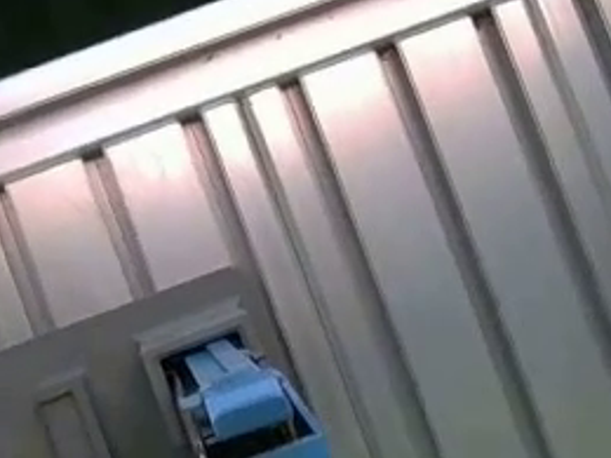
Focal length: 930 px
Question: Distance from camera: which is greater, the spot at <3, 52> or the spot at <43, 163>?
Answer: the spot at <3, 52>

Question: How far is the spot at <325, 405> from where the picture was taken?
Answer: approx. 36 cm

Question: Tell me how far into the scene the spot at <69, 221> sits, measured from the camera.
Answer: approx. 34 cm

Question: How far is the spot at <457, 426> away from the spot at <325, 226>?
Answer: approx. 9 cm

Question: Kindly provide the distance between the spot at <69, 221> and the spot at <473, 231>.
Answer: approx. 15 cm

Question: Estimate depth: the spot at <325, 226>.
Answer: approx. 36 cm

